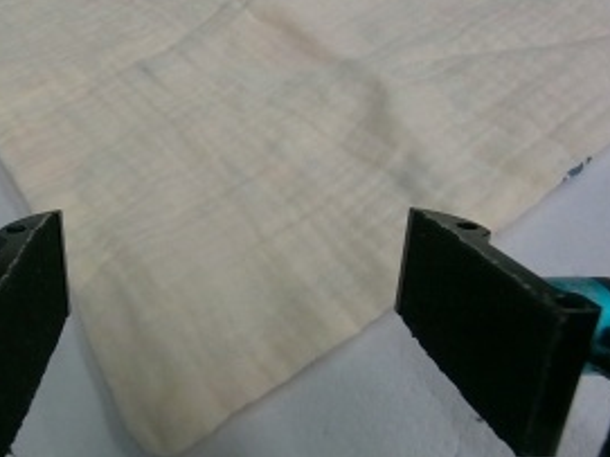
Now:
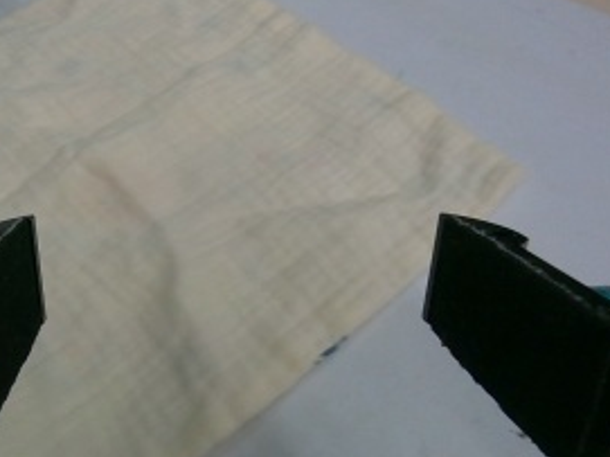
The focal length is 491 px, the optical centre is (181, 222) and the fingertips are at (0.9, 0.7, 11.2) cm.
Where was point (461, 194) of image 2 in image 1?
out of view
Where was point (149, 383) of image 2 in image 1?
[371, 201]
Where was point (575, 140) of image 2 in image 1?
out of view
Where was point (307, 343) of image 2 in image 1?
[547, 162]
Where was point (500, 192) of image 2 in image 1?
out of view
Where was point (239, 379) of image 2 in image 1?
[481, 191]
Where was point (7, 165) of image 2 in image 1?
[164, 22]
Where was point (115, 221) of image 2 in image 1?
[296, 64]
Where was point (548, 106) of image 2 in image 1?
out of view
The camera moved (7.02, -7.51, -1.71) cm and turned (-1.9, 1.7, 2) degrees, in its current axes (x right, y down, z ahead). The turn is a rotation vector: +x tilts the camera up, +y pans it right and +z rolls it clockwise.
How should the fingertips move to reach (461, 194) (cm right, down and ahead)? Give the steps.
Same point in image 1: out of view, so can't triangulate
Depth by eye: about 21.1 cm
Right of the camera = (x - centre x) * depth / focal length = (461 - 181) * 21.1 / 491 = 12.0 cm
Down from the camera = (y - centre y) * depth / focal length = (194 - 222) * 21.1 / 491 = -1.2 cm
From the fingertips = (right, down, depth) - fingertips = (12.0, -1.2, 21.1) - (0.9, 0.7, 11.2) = (11.1, -1.9, 9.9) cm
Would the fingertips close on that exact spot? no
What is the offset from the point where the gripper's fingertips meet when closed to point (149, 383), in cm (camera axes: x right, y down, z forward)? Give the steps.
Same point in image 1: (371, 201)
Lens distortion: small
With the camera's turn undone = (371, 201) rotated by (1.9, -1.7, -2) degrees = (354, 179)
Shift in x = 354 - 149 = 205 px
Pixels from centre = 354 - 181 = 173 px
Depth = (focal length * move right - pixels from centre * move ahead) / shift = (491 * 7.02 - 173 * (-1.71)) / 205 = (3446.82 - (-295.83)) / 205 = 3742.65 / 205 = 18.3 cm
Right of the camera = (x - centre x) * depth / focal length = (149 - 181) * 18.3 / 491 = -1.2 cm
Down from the camera = (y - centre y) * depth / focal length = (383 - 222) * 18.3 / 491 = 6.0 cm
From the fingertips = (right, down, depth) - fingertips = (-1.2, 6.0, 18.3) - (0.9, 0.7, 11.2) = (-2.1, 5.3, 7.1) cm
Would the fingertips close on that exact spot? no
